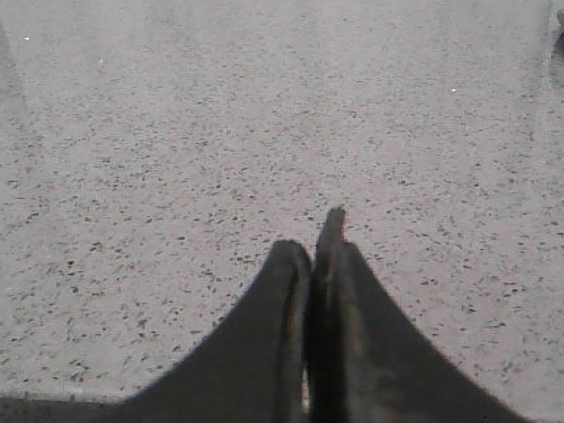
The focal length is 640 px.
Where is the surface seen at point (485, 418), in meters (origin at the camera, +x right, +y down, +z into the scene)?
(0.021, 0.021, 0.068)

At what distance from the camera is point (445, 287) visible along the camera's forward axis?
23.5 centimetres

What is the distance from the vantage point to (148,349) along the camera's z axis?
221 millimetres

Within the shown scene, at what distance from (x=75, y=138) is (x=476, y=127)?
22.4 centimetres

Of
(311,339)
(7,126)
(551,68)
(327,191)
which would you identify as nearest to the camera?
(311,339)

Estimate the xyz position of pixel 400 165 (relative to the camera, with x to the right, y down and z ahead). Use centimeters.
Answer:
(5.9, -2.3, 31.5)

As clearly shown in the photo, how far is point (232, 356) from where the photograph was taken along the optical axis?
8.0 centimetres

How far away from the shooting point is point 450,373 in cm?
7.8

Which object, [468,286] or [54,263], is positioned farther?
[54,263]

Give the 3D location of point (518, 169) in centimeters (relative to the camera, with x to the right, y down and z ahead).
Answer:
(11.4, -2.0, 30.3)

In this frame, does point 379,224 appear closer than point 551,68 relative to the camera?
Yes

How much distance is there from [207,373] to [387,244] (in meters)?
0.191

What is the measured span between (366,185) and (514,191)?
67 mm

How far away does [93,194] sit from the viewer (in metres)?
0.311

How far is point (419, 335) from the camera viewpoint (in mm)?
88

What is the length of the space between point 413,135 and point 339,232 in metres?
0.228

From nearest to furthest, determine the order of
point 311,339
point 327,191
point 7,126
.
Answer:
1. point 311,339
2. point 327,191
3. point 7,126

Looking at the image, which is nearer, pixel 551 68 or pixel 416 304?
pixel 416 304

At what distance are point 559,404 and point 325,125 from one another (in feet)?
0.680

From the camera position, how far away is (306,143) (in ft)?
1.126

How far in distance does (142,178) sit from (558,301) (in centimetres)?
19.7

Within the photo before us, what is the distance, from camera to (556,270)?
23.9cm

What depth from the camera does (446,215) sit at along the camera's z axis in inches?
10.84
